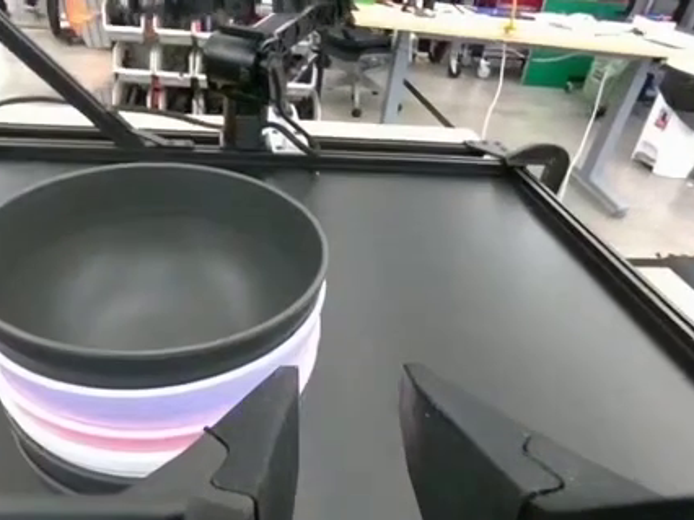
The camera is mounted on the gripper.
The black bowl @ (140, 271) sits 20.3 cm from the gripper's fingertips.
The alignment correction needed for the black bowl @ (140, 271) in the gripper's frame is 9.7 cm left and 3.3 cm down.
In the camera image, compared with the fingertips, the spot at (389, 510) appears lower.
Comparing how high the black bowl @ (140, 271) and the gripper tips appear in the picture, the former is higher.
